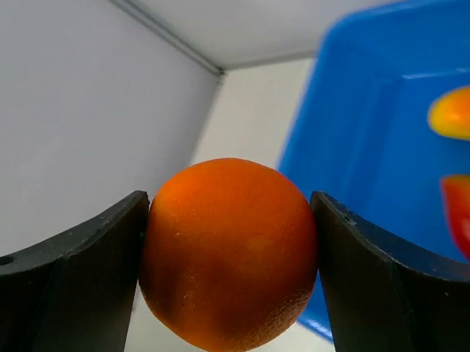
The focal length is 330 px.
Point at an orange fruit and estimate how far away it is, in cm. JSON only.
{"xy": [230, 261], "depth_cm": 10.7}
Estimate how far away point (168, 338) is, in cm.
65.9
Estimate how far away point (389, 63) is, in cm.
49.1
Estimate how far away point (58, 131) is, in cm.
68.7
